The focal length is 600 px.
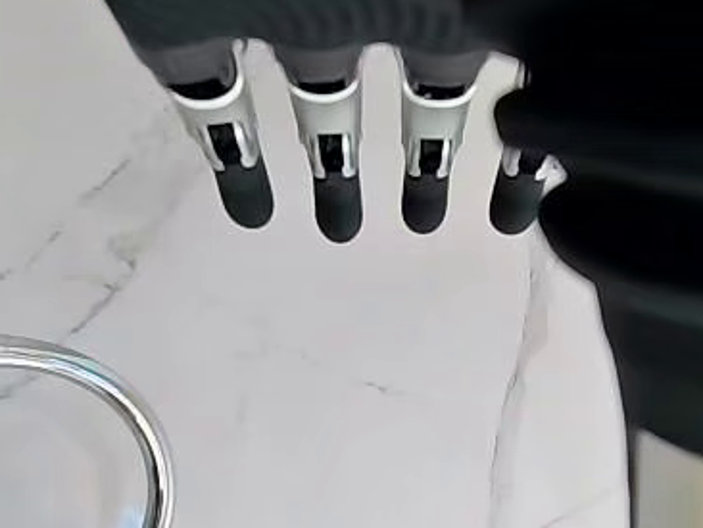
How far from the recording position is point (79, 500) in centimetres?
49.8

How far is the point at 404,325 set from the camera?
2.260 feet

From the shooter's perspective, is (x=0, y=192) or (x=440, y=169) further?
(x=0, y=192)

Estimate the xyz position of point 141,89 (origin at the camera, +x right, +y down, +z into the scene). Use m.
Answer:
(-0.201, -0.166, 0.640)

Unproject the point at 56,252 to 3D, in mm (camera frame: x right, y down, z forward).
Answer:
(-250, -7, 553)

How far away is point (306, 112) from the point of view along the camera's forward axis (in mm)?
135

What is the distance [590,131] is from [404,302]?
64.2 centimetres

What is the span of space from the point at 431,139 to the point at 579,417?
2.469ft

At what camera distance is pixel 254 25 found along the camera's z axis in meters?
0.082

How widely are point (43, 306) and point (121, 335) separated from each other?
0.063m

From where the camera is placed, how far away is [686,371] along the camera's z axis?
2.23 inches

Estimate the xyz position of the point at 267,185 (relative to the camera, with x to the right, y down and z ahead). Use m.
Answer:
(-0.021, -0.020, 0.163)

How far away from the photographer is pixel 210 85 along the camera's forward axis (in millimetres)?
119

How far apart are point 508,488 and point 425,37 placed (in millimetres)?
714

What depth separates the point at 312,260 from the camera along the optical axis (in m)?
0.659

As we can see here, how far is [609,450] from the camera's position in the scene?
80.1 cm

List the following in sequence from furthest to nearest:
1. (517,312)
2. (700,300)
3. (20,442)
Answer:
(517,312), (20,442), (700,300)

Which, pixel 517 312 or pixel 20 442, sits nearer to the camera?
pixel 20 442

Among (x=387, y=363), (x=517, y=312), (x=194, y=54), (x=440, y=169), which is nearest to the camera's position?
(x=194, y=54)

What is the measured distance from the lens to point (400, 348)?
2.218 feet

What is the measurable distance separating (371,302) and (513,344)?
8.63 inches

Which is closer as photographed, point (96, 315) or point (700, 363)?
point (700, 363)

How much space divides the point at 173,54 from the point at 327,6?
0.124 feet
